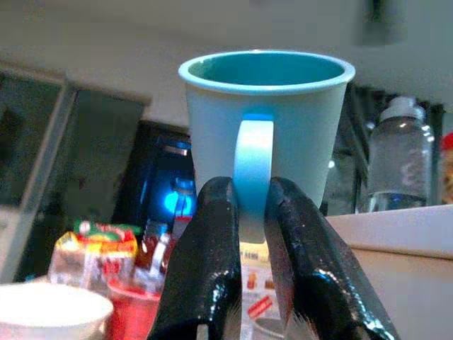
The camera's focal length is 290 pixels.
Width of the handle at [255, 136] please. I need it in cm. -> 1.2 centimetres
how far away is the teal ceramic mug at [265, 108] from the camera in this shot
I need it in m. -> 0.107 metres
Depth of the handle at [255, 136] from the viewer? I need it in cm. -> 9.7 centimetres
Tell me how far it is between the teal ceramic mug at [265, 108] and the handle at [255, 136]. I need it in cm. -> 1.6 centimetres
